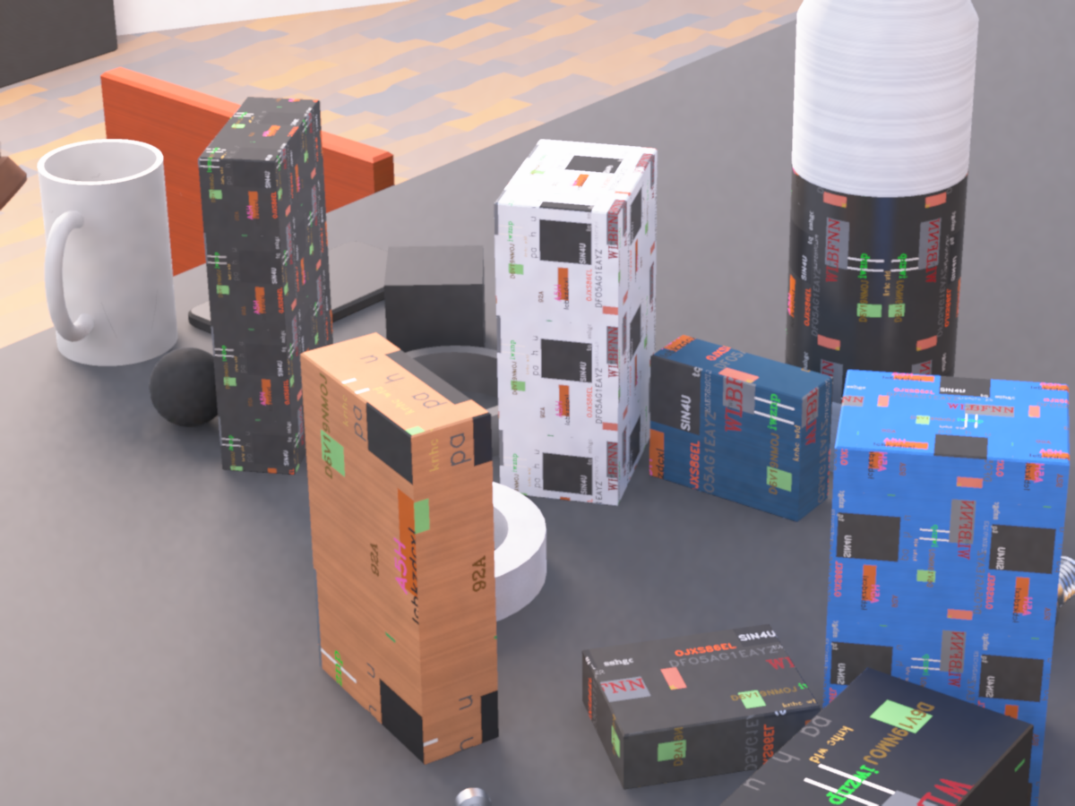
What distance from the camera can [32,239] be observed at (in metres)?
3.652

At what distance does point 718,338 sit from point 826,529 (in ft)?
0.748

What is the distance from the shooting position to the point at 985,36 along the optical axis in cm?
191.7

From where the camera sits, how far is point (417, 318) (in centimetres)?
138.4

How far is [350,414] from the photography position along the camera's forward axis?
1030mm

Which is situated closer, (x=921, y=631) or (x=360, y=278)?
(x=921, y=631)

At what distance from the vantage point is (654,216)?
127.4 cm

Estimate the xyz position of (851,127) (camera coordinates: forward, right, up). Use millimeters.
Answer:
(1203, 152, 133)

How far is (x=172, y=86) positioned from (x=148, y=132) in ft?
0.213

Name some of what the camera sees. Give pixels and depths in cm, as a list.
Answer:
- mug (107, 252): 138.2 cm

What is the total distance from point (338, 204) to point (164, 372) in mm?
1380

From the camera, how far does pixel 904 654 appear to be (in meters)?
1.002

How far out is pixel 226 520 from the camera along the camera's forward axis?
125.1 centimetres

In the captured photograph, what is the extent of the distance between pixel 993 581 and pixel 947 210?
0.986ft

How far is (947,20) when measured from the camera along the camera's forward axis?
3.893 ft

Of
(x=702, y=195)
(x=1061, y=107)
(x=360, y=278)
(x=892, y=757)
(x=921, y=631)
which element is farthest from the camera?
(x=1061, y=107)

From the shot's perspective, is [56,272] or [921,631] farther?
[56,272]

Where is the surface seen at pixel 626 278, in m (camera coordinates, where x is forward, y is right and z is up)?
(1.222, 0.044, 0.061)
